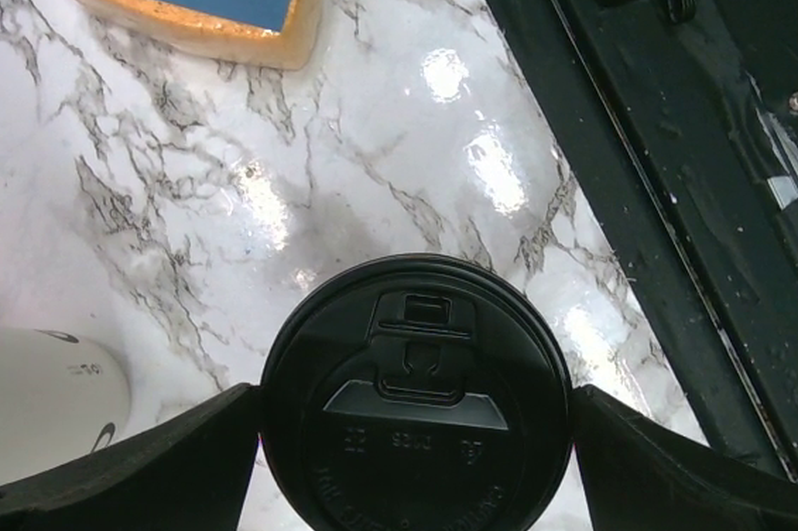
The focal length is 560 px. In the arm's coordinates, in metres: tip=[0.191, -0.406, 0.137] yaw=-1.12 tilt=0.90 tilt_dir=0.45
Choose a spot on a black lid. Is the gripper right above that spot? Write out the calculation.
Black lid: at (417, 380)
Going straight down, the gripper lands at: (415, 399)
Offset right in the picture: about 0.000 m
Offset up in the picture: about 0.005 m
Picture right, in the arm's axes = (cos(yaw), sin(yaw)) = (cos(-1.12), sin(-1.12)) = (0.436, -0.900)
Picture up, in the arm's axes = (-sin(yaw), cos(yaw)) = (0.900, 0.436)
Move = offset right * picture right + offset up * picture up = 0.000 * (0.436, -0.900) + 0.005 * (0.900, 0.436) = (0.005, 0.002) m
New position = tip + move = (0.191, -0.406) + (0.005, 0.002) = (0.196, -0.404) m
Length of the move = sqrt(0.005^2 + 0.002^2) = 0.005 m
Lined up (within 0.02 m)? 0.005 < 0.02, so yes
